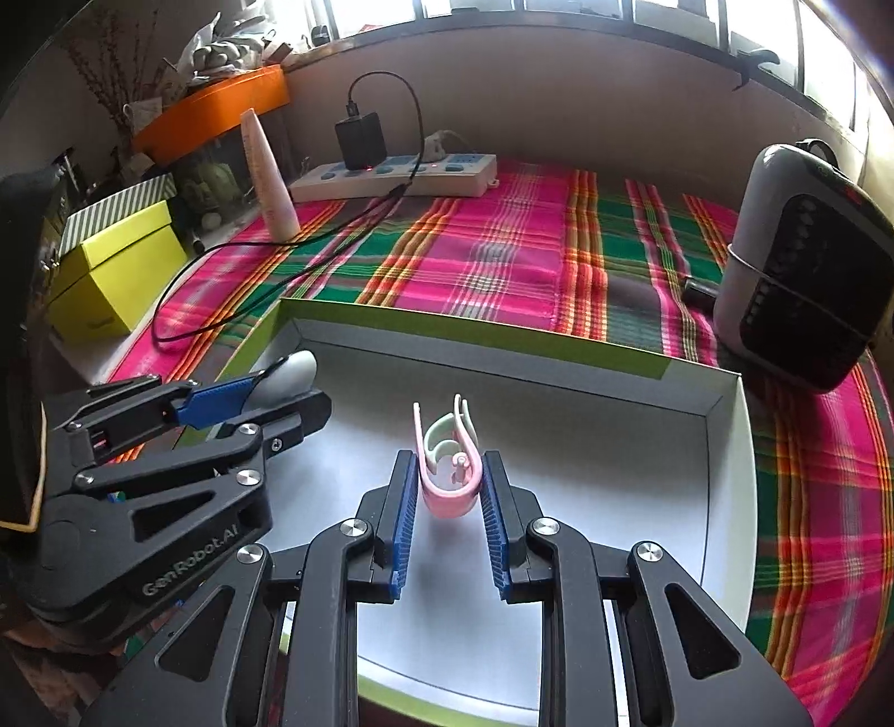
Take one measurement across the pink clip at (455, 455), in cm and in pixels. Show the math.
Real span ≈ 2.1 cm
Endpoints: (419, 460), (479, 452)
Span in the image = √((479 − 419)² + (460 − 452)²) = 61 px
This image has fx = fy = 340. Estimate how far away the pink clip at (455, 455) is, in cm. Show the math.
Depth = focal length × real span ÷ span in the image = 340 × 2.1 ÷ 61 = 11.7 cm
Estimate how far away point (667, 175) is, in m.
0.327
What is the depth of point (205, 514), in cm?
6.3
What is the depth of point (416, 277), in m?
0.227
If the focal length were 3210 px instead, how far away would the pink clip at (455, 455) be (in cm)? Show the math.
Depth = focal length × real span ÷ span in the image = 3210 × 2.1 ÷ 61 = 110.5 cm
